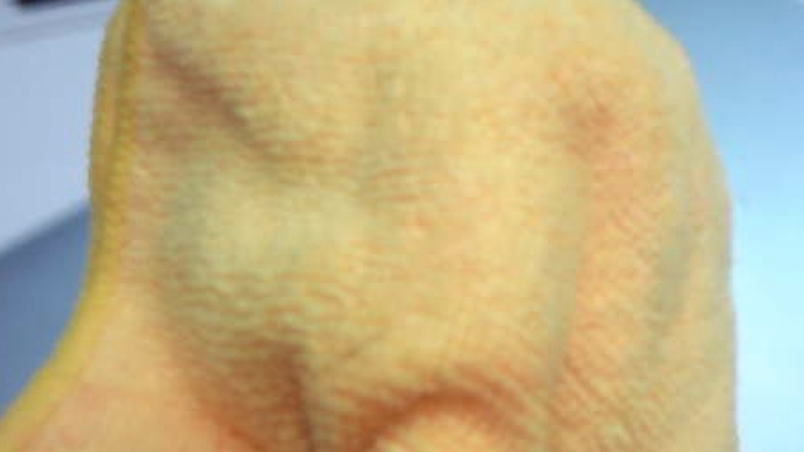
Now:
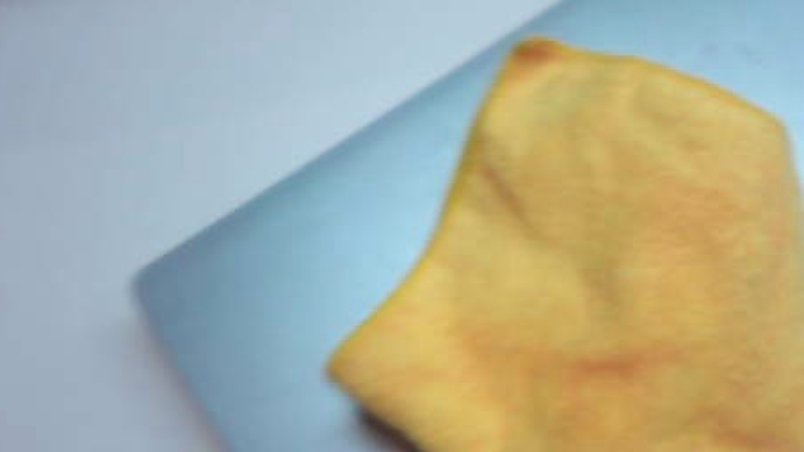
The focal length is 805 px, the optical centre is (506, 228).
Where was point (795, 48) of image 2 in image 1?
[725, 93]
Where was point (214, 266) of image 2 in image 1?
out of view
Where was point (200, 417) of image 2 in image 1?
out of view
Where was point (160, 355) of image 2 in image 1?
out of view
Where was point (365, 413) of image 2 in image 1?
out of view
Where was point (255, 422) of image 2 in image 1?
out of view
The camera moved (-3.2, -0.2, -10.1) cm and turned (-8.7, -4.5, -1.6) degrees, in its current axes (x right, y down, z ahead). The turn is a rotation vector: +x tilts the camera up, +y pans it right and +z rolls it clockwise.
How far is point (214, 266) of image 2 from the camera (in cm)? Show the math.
Match in image 1: out of view, so can't triangulate
Estimated depth ≈ 30.0 cm
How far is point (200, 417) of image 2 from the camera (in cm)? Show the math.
Match in image 1: out of view, so can't triangulate
Estimated depth ≈ 29.6 cm
